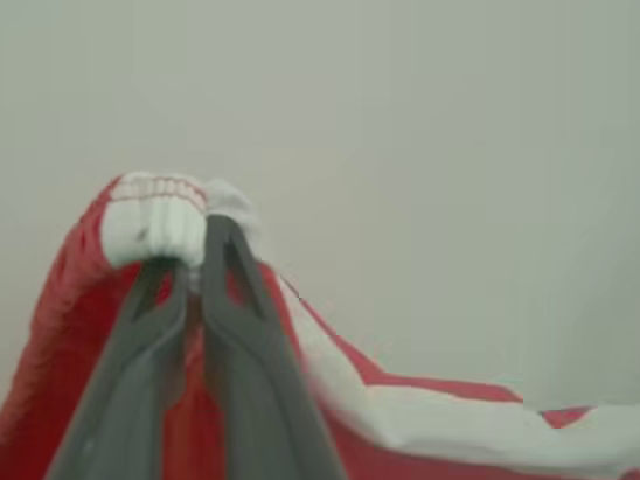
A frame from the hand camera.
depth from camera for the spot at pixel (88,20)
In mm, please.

The spot at pixel (88,20) sits about 250 mm away.

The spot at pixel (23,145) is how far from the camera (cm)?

I'd estimate 23.7 cm.

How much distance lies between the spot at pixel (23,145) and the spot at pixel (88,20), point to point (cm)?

They're about 6.8 cm apart.

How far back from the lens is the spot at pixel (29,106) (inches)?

Its depth is about 9.3 in.

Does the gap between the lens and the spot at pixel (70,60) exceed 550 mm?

no

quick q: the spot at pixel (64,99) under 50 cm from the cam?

yes

